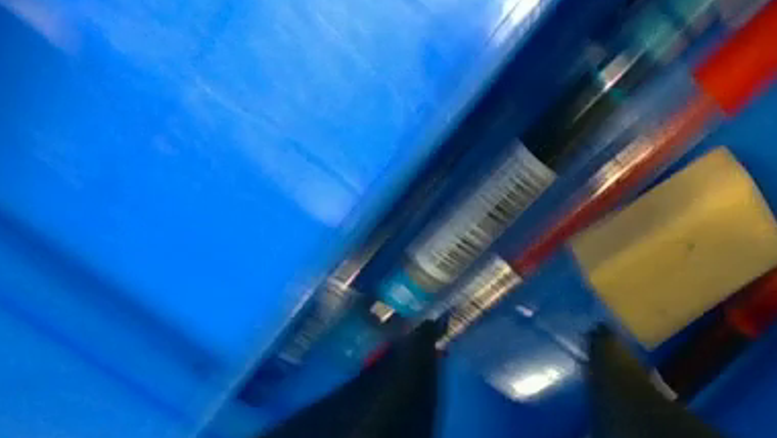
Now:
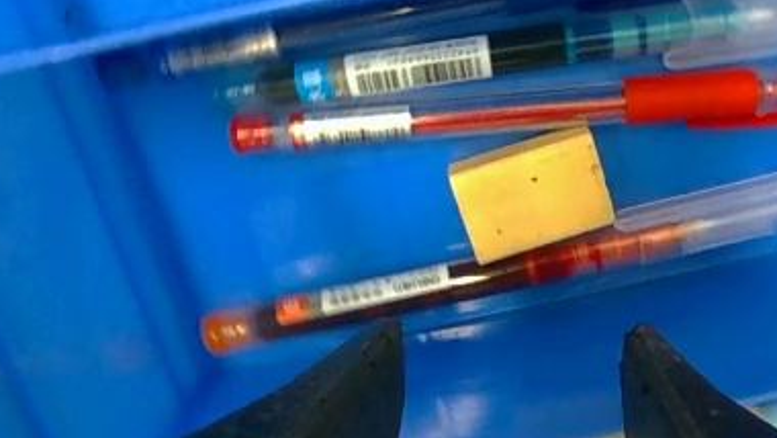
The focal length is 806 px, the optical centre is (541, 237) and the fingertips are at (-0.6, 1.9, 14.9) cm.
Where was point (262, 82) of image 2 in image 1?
[369, 325]
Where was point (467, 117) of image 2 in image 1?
[561, 228]
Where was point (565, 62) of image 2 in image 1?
[619, 107]
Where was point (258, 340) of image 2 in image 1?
out of view
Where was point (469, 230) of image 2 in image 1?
[632, 327]
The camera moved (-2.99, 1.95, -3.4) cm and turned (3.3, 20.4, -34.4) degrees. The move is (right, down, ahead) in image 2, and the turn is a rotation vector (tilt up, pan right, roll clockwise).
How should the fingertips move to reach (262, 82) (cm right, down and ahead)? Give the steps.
Match in image 1: (369, 325)
Lens distortion: small
Corrected for the turn = (369, 325) rotated by (-3.3, -20.4, 34.4) degrees = (6, 162)
Shift in x = 6 - 262 = -256 px
Pixels from centre = 6 - 541 = -535 px
Depth = (focal length · move right - pixels from centre · move ahead) / shift = (806 · (-2.99) - (-535) · (-3.4)) / (-256) = (-2409.94 - 1819) / (-256) = -4228.94 / (-256) = 16.5 cm
Right of the camera = (x - centre x) · depth / focal length = (262 - 541) · 16.5 / 806 = -5.7 cm
Down from the camera = (y - centre y) · depth / focal length = (82 - 237) · 16.5 / 806 = -3.2 cm
From the fingertips = (right, down, depth) - fingertips = (-5.7, -3.2, 16.5) - (-0.6, 1.9, 14.9) = (-5.1, -5.1, 1.6) cm
Between the fingers? no
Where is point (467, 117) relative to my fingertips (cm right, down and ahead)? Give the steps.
Match in image 1: (561, 228)
Lens distortion: small
Corrected for the turn = (561, 228) rotated by (-3.3, -20.4, 34.4) degrees = (269, 199)
Shift in x = 269 - 467 = -198 px
Pixels from centre = 269 - 541 = -272 px
Depth = (focal length · move right - pixels from centre · move ahead) / shift = (806 · (-2.99) - (-272) · (-3.4)) / (-198) = (-2409.94 - 924.8) / (-198) = -3334.74 / (-198) = 16.8 cm
Right of the camera = (x - centre x) · depth / focal length = (467 - 541) · 16.8 / 806 = -1.5 cm
Down from the camera = (y - centre y) · depth / focal length = (117 - 237) · 16.8 / 806 = -2.5 cm
From the fingertips = (right, down, depth) - fingertips = (-1.5, -2.5, 16.8) - (-0.6, 1.9, 14.9) = (-0.9, -4.4, 1.9) cm
Between the fingers? no
